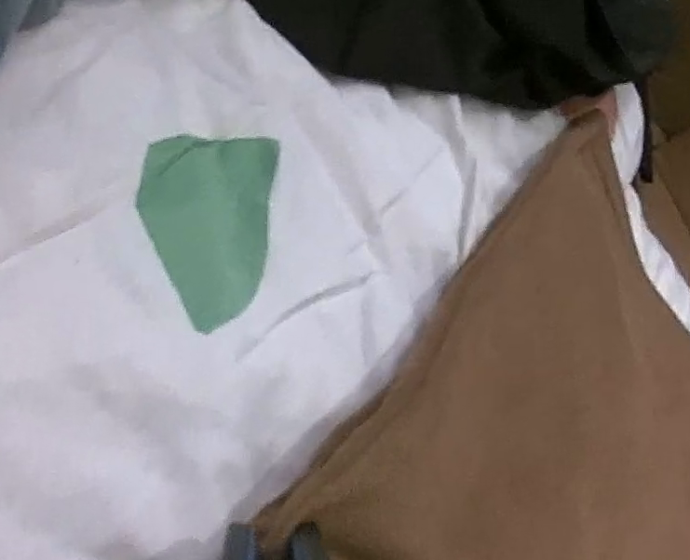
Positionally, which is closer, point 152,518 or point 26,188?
point 152,518

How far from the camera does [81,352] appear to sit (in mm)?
181

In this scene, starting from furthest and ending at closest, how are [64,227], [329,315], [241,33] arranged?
[241,33], [329,315], [64,227]

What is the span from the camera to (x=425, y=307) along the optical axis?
27.1cm

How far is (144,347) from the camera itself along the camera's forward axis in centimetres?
19.1

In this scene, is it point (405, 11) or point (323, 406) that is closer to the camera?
point (323, 406)

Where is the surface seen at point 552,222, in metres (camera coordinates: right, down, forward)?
(0.097, -0.028, 0.315)

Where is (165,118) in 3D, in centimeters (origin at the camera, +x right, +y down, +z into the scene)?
(-6.2, -5.8, 23.8)

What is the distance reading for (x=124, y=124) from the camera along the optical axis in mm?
227

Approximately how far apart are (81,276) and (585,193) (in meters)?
0.255

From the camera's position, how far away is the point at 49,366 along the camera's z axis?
0.174m

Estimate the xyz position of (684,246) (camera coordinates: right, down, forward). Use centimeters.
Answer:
(32.5, -4.0, 61.1)

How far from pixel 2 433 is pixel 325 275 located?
0.403 feet

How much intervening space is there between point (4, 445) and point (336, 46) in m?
0.230

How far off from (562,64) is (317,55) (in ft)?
0.421

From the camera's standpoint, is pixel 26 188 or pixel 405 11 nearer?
pixel 26 188

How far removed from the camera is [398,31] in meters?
0.317

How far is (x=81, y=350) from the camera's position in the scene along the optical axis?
0.594 feet

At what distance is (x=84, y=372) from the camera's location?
0.585ft

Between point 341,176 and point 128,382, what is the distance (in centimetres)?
12.8

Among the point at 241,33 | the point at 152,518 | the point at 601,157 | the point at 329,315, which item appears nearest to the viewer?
the point at 152,518

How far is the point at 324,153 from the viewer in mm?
277

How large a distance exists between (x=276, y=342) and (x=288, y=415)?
2.4cm
